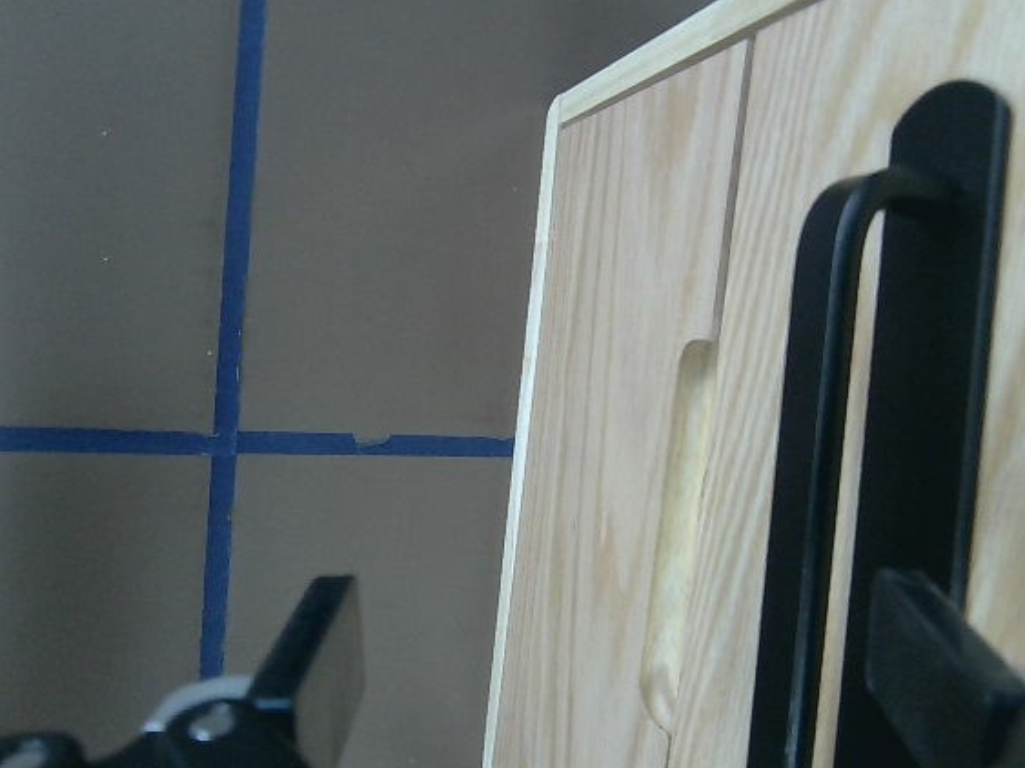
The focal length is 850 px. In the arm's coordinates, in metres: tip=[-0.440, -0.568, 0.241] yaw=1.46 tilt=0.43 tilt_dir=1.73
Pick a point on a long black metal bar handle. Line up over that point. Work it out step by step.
Long black metal bar handle: at (931, 193)
Spot straight below the gripper: (373, 438)
Offset right in the picture ≈ 0.062 m
Offset up in the picture ≈ 0.075 m
Picture right, in the arm's axes = (cos(yaw), sin(yaw)) = (cos(1.46), sin(1.46)) = (0.111, 0.994)
Picture up, in the arm's axes = (-sin(yaw), cos(yaw)) = (-0.994, 0.111)
Move = offset right * picture right + offset up * picture up = 0.062 * (0.111, 0.994) + 0.075 * (-0.994, 0.111) = (-0.068, 0.070) m
Target = tip + move = (-0.440, -0.568) + (-0.068, 0.070) = (-0.508, -0.498) m
Length of the move = sqrt((-0.068)^2 + 0.070^2) = 0.098 m
Already lined up (within 0.02 m)? 0.098 >= 0.02, so no
